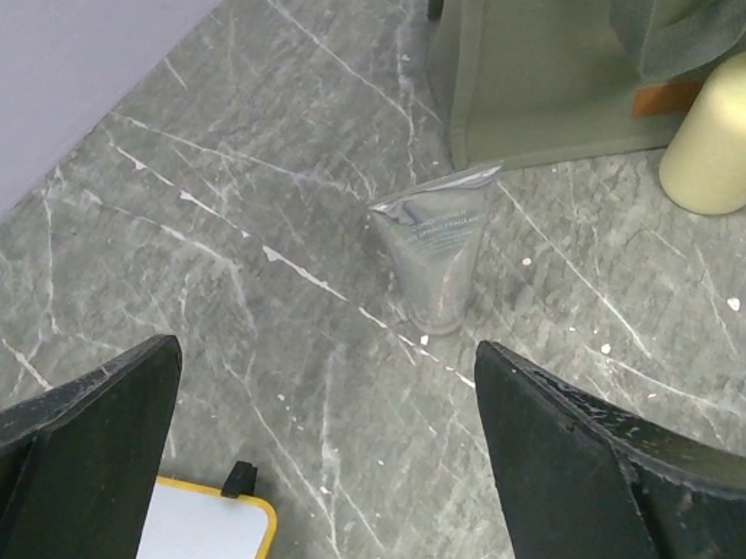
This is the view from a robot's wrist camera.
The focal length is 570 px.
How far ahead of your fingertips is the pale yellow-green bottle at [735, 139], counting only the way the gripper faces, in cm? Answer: 25.1 centimetres
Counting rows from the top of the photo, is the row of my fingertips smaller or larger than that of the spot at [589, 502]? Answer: Smaller
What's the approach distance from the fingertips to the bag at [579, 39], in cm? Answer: 31.1 centimetres
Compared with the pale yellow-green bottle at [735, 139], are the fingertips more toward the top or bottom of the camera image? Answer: Bottom
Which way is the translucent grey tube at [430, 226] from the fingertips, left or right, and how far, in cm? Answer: Right: 5.4 centimetres
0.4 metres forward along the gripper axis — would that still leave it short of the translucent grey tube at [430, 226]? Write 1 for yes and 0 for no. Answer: 0
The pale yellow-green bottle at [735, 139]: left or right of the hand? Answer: Right
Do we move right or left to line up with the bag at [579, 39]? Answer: Right
